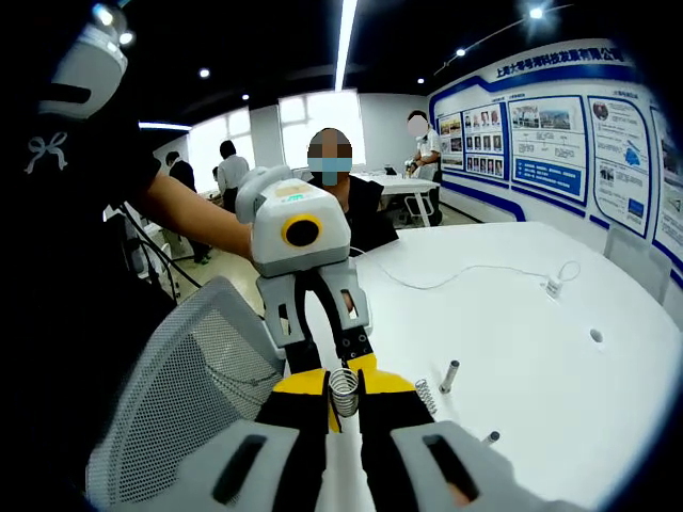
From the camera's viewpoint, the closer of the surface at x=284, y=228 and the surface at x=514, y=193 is the surface at x=284, y=228.
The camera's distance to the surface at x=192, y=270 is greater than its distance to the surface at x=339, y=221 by 2.48 meters.
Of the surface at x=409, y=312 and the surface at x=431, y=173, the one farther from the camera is the surface at x=431, y=173.
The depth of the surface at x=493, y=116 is 2.07 meters.
